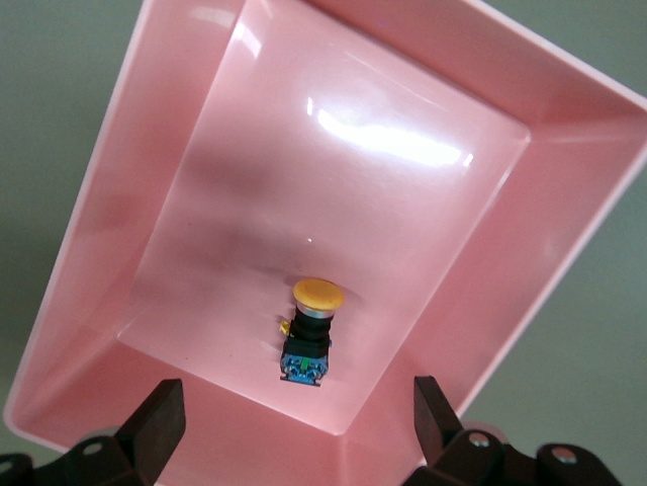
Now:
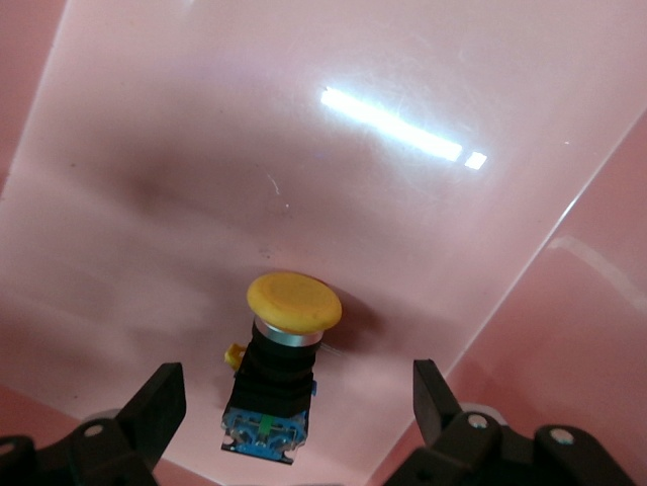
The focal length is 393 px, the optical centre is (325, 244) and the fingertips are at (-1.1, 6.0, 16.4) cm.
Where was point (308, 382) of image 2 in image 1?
[327, 339]
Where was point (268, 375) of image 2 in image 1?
[305, 335]
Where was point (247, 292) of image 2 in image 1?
[292, 290]
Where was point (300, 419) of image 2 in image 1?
[324, 359]
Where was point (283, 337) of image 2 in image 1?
[313, 313]
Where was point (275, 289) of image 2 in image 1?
[308, 288]
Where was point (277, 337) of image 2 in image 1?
[310, 313]
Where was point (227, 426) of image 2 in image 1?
[283, 365]
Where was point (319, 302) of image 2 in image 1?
[332, 294]
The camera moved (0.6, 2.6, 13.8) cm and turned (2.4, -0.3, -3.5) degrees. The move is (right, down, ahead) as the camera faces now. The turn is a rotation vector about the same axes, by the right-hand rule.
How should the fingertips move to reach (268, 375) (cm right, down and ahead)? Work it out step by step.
Same point in image 1: (305, 335)
Lens distortion: small
Corrected for the turn = (305, 335) rotated by (-2.4, 0.3, 3.5) degrees = (301, 351)
Disparity in x = 301 - 268 = 33 px
Pixels from centre = 301 - 325 = -24 px
Depth = (focal length · move right - pixels from centre · move ahead) / disparity = (393 · 0.6 - (-24) · 13.8) / 33 = (235.8 - (-331.2)) / 33 = 567 / 33 = 17.2 cm
Right of the camera = (x - centre x) · depth / focal length = (268 - 325) · 17.2 / 393 = -2.5 cm
Down from the camera = (y - centre y) · depth / focal length = (375 - 244) · 17.2 / 393 = 5.7 cm
From the fingertips = (right, down, depth) - fingertips = (-2.5, 5.7, 17.2) - (-1.1, 6.0, 16.4) = (-1.4, -0.3, 0.8) cm
Would closing now pinch that exact spot? maybe
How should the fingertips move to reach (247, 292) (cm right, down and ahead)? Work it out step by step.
Same point in image 1: (292, 290)
Lens distortion: small
Corrected for the turn = (292, 290) rotated by (-2.4, 0.3, 3.5) degrees = (291, 305)
Disparity in x = 291 - 247 = 44 px
Pixels from centre = 291 - 325 = -34 px
Depth = (focal length · move right - pixels from centre · move ahead) / disparity = (393 · 0.6 - (-34) · 13.8) / 44 = (235.8 - (-469.2)) / 44 = 705 / 44 = 16.0 cm
Right of the camera = (x - centre x) · depth / focal length = (247 - 325) · 16.0 / 393 = -3.2 cm
Down from the camera = (y - centre y) · depth / focal length = (292 - 244) · 16.0 / 393 = 2.0 cm
From the fingertips = (right, down, depth) - fingertips = (-3.2, 2.0, 16.0) - (-1.1, 6.0, 16.4) = (-2.1, -4.0, -0.4) cm
Would closing now pinch that exact spot? no
